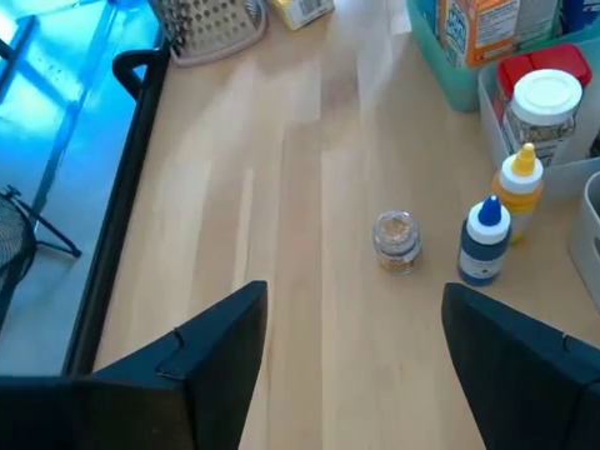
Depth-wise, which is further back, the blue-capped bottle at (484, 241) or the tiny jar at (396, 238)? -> The tiny jar is further away.
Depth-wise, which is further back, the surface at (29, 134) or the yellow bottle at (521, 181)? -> The surface at (29, 134) is further away.
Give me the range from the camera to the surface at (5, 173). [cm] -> It's about 209.4 centimeters away.
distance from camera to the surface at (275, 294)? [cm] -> The surface at (275, 294) sits about 39.5 centimeters away.
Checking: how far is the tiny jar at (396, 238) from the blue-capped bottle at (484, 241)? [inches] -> roughly 2.8 inches
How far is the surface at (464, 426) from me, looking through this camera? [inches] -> Roughly 11.7 inches from the viewpoint.
